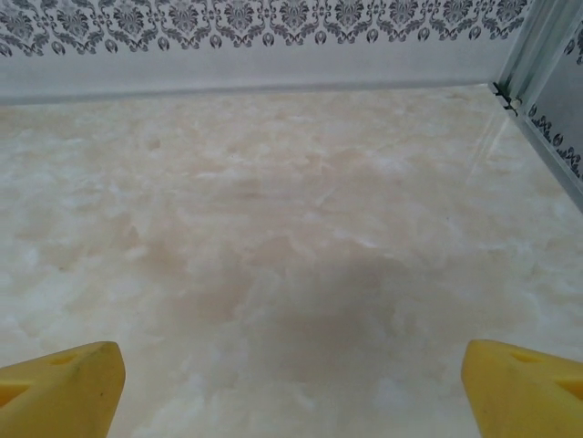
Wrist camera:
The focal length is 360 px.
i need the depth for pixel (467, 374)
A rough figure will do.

9 centimeters

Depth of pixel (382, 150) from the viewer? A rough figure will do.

35 centimeters

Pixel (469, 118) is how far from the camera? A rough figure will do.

38 centimeters

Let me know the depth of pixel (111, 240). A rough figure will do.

28 centimeters

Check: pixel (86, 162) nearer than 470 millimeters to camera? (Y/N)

Y

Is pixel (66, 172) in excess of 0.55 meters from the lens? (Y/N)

N

